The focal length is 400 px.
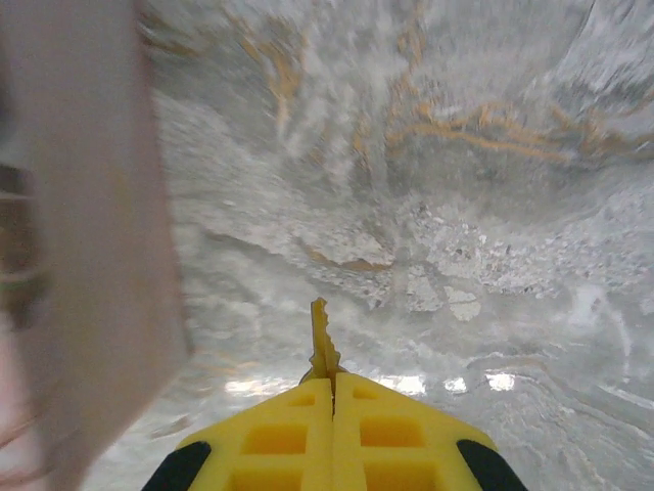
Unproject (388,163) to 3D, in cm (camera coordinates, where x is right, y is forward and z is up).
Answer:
(2.4, 15.6, 3.2)

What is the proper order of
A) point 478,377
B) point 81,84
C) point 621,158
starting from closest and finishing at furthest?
point 81,84
point 621,158
point 478,377

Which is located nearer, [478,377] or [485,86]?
[485,86]

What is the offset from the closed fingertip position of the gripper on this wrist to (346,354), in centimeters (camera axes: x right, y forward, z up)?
(0.7, 8.0, -1.2)

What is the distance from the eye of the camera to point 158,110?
0.542 ft

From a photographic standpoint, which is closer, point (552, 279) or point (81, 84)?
point (81, 84)

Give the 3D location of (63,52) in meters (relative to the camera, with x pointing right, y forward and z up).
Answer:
(-0.078, 0.116, 0.057)

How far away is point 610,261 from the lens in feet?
0.496

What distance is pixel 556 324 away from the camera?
0.158 meters

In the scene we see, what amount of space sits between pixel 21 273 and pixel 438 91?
0.143 m

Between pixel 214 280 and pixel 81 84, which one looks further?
pixel 214 280

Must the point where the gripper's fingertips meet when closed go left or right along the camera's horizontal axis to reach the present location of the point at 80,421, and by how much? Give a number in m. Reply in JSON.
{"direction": "left", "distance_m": 0.072}

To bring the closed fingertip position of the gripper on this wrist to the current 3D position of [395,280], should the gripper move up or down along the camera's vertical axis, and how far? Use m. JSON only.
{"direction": "up", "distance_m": 0.021}

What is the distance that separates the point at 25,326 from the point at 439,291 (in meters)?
0.137

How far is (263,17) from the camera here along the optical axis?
15.3 cm

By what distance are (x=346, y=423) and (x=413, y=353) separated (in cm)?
10.6

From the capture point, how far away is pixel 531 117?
0.479 feet

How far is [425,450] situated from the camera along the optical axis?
0.061m

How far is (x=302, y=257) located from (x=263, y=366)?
54 millimetres

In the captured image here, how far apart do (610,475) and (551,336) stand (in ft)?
0.220

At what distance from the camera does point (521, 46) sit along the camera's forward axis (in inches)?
5.60

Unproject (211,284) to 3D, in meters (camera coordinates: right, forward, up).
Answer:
(-0.052, 0.176, -0.017)

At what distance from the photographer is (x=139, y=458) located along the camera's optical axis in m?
0.199

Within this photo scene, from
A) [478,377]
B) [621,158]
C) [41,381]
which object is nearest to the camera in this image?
[41,381]

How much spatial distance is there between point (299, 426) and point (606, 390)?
0.493 ft

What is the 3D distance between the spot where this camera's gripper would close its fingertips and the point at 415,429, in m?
0.028

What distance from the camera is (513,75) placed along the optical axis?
144 mm
